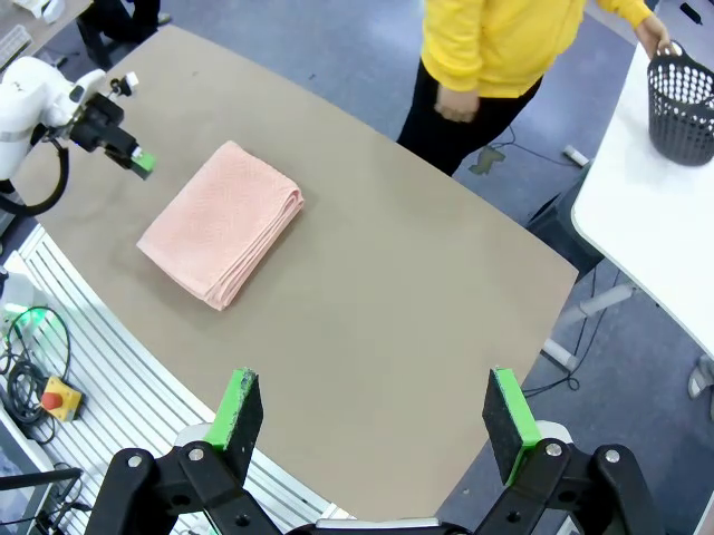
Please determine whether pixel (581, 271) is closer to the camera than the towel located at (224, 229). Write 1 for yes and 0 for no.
0

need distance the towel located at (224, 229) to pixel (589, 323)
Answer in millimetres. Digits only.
1608

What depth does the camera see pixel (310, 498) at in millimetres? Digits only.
692

